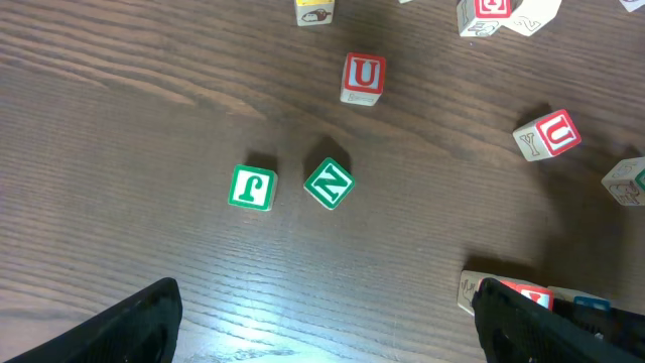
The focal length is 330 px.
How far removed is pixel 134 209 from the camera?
265 millimetres

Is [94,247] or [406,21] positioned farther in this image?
[406,21]

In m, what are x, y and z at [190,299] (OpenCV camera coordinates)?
(-0.108, 0.095, 0.262)

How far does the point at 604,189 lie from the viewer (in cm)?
28.9

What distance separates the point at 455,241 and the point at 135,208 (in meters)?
0.267

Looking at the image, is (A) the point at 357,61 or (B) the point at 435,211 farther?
(B) the point at 435,211

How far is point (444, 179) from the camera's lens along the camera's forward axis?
11.08 inches

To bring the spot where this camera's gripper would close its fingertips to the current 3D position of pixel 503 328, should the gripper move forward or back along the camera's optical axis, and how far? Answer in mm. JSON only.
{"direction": "back", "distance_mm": 20}

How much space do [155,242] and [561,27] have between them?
1.327 feet

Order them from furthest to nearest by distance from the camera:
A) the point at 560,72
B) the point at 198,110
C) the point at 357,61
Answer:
the point at 560,72, the point at 198,110, the point at 357,61

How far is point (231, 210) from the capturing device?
26.9cm

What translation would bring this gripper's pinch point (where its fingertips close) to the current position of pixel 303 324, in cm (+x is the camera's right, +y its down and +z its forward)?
(-1.6, 8.2, 17.1)

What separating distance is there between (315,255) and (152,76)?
0.203m

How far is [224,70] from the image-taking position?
27.7 cm

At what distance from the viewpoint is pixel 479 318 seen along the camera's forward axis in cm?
8.9

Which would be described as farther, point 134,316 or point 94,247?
point 94,247

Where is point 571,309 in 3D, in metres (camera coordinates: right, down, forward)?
(0.185, 0.095, 0.242)

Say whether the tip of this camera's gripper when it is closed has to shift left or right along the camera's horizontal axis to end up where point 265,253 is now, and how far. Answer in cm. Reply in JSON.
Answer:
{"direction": "left", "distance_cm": 4.8}

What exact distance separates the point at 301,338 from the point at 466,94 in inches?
9.87

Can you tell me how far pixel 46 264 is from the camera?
0.846 ft

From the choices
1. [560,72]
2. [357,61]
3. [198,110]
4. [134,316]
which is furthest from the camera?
[560,72]

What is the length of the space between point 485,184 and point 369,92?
0.130 metres

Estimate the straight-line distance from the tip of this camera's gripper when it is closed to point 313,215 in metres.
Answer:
0.178

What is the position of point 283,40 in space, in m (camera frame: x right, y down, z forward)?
(-0.036, -0.122, 0.282)

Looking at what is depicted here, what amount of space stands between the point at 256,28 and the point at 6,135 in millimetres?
221

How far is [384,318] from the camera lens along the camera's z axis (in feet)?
0.887

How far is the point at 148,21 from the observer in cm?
27.6
